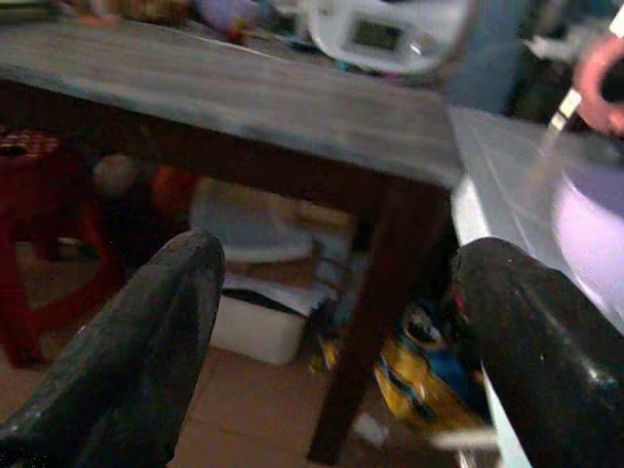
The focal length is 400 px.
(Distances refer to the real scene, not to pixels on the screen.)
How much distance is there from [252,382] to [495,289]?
0.916 m

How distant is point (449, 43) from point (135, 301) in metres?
0.760

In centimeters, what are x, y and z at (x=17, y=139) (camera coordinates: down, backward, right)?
(-18.5, -82.5, -61.4)

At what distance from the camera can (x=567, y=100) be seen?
2.018 ft

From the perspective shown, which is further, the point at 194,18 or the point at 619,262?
the point at 194,18

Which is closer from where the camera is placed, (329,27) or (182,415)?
(182,415)

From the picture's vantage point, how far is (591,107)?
1.947ft

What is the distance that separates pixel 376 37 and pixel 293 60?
0.154 m

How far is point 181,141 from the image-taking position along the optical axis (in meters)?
0.473

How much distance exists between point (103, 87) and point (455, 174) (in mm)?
390

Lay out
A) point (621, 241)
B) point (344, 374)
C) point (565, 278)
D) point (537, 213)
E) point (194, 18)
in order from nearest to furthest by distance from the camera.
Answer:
point (565, 278) → point (621, 241) → point (537, 213) → point (344, 374) → point (194, 18)

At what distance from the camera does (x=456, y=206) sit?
406mm

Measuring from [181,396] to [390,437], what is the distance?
3.034 ft

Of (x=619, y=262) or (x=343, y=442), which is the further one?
(x=343, y=442)

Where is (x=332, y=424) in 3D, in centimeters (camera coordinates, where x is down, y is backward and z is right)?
(36.2, -72.7, 4.1)

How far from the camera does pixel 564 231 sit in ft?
0.819

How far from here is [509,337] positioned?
3.01 inches

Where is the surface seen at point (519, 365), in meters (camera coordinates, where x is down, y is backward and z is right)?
(0.025, -0.073, 0.039)

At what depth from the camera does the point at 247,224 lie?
94.7 centimetres

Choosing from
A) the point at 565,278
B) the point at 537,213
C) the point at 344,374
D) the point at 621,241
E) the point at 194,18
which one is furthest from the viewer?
the point at 194,18

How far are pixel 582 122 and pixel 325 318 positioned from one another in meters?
0.605

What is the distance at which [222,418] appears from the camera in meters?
0.839

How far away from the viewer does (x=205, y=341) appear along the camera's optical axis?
0.290 ft
